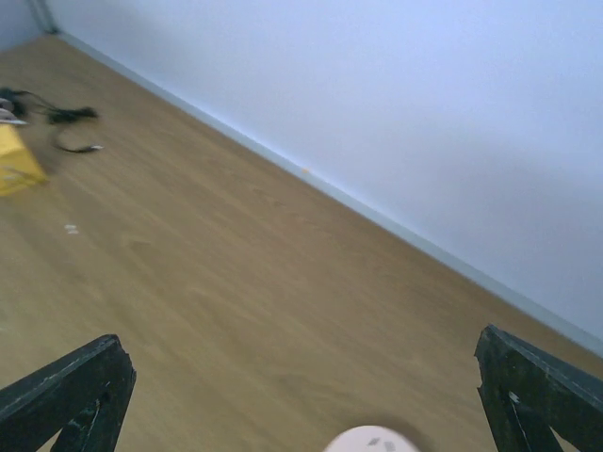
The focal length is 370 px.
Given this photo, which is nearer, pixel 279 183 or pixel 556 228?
pixel 556 228

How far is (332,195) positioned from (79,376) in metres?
0.474

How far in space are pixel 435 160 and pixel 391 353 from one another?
0.217 m

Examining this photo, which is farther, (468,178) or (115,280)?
(115,280)

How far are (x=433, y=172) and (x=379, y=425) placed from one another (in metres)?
0.271

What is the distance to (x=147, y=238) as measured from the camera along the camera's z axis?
46.3 centimetres

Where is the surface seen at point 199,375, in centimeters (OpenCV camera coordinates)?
(-10.4, 14.9, 36.9)

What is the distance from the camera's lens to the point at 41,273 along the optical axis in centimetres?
42.2

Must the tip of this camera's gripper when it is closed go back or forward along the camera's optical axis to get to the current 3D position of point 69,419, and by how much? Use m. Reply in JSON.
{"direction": "back", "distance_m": 0.025}

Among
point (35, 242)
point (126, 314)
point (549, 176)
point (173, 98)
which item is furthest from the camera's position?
point (173, 98)

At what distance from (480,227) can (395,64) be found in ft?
0.686

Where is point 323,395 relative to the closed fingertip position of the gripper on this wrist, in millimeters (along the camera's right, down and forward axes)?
(20, 136, 272)

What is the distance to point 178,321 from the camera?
401 millimetres

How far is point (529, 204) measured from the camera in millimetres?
371

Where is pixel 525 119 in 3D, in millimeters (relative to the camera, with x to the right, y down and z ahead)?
(194, -95, 319)

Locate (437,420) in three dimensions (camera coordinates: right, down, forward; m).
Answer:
(0.133, 0.191, 0.362)

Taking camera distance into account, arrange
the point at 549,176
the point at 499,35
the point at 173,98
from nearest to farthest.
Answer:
1. the point at 499,35
2. the point at 549,176
3. the point at 173,98

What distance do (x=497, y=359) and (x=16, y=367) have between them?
441 millimetres

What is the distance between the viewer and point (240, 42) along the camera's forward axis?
46.7 centimetres

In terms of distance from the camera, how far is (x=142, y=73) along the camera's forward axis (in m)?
0.651

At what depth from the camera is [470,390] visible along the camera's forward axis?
1.254 feet

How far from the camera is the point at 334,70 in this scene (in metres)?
0.408

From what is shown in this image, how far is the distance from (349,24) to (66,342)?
0.432 m

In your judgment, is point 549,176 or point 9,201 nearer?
point 549,176

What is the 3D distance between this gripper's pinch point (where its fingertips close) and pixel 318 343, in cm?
31.8

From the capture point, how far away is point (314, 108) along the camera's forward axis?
0.465 metres

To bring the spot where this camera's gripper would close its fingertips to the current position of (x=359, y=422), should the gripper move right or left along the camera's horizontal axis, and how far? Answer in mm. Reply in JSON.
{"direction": "right", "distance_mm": 54}
